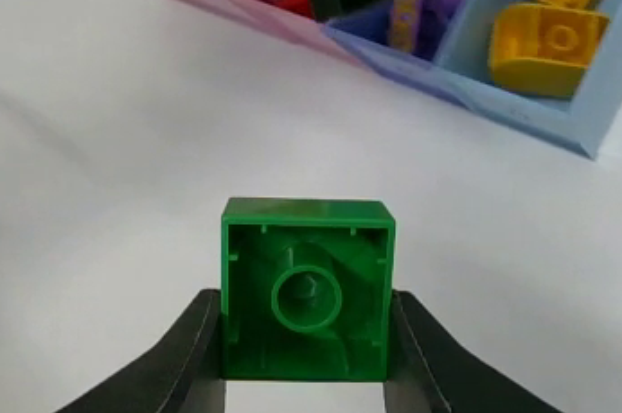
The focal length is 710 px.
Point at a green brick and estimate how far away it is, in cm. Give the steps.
Pixel: (304, 286)
Edges: (304, 378), (309, 199)
Apparent span = √((309 - 304)² + (378 - 199)²) = 179 px
True span ≈ 3.4 cm
Distance from the camera = focal length × true span / apparent span = 710 × 3.4 / 179 = 13.5 cm
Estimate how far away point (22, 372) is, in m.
0.576
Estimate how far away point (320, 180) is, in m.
0.464
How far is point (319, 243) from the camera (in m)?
0.132
